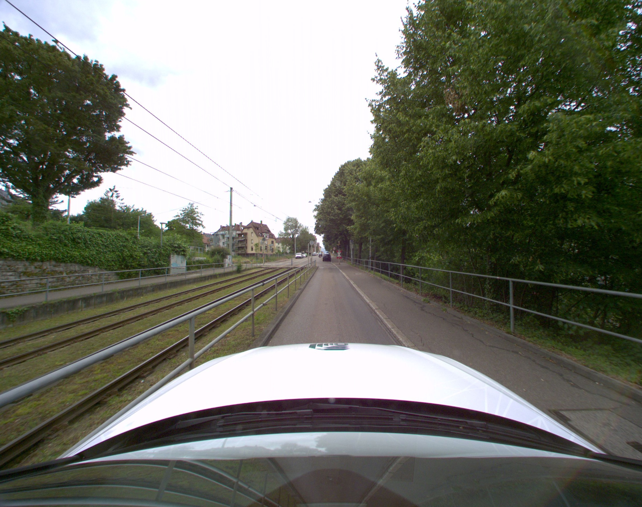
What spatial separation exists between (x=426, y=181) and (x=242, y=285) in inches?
556

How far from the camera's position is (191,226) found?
68.9m

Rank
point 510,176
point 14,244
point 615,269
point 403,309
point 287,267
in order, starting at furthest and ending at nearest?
point 287,267
point 14,244
point 403,309
point 615,269
point 510,176

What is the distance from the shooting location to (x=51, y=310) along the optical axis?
8.36 meters

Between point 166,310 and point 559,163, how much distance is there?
12.1 meters

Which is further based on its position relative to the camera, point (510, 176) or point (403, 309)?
point (403, 309)

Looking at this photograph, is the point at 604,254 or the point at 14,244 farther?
the point at 14,244

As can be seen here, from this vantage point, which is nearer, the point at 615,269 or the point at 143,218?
the point at 615,269

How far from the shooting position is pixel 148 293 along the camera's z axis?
12.9 m

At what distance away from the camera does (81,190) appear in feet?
57.8

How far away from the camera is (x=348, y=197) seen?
14.0m

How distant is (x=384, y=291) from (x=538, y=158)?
23.0 ft

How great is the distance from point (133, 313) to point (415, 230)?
406 inches

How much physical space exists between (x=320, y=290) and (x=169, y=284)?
9.98 metres

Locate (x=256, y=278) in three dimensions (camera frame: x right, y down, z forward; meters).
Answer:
(-5.89, 2.24, 20.60)

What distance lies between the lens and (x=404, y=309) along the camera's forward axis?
6.39 metres

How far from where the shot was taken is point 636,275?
14.1 feet

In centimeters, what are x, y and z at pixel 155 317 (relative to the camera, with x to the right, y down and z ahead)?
(-603, 229, 851)

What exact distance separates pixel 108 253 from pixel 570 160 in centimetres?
1897

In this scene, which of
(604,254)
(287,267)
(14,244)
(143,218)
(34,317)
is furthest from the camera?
(143,218)

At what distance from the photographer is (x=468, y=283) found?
27.9 feet

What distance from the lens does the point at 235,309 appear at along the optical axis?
9.41 meters

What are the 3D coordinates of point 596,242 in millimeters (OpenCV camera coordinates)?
(4864, -175, 4320)
